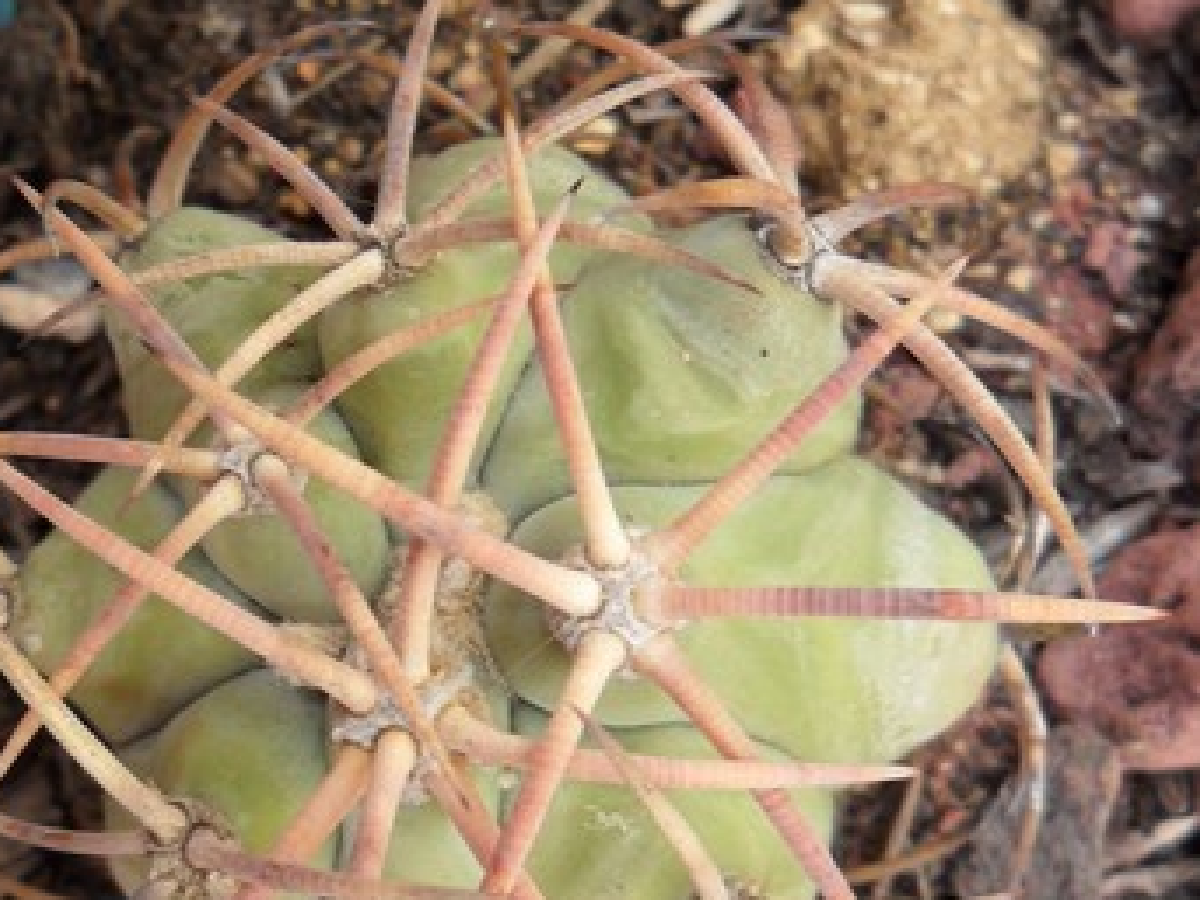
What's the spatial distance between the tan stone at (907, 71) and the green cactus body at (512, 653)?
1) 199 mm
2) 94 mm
2)
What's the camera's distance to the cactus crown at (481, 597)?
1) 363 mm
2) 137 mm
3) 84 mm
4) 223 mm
4)
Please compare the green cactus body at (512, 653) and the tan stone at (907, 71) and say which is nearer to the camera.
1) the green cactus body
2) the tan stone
1)
